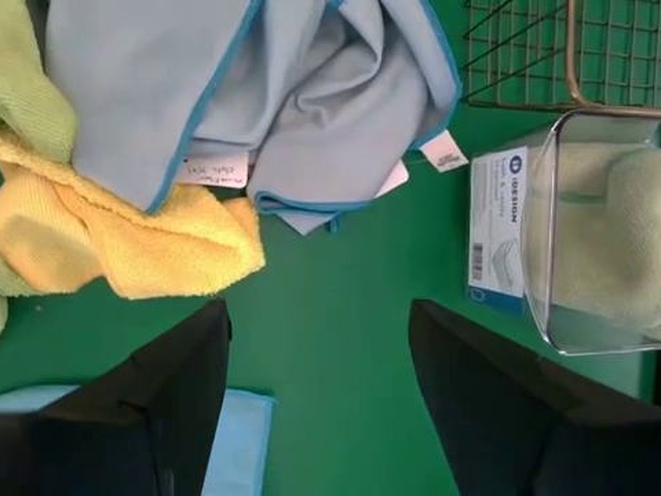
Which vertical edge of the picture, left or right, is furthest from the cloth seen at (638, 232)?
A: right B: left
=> B
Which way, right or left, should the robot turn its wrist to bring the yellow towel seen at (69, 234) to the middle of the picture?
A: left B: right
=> A
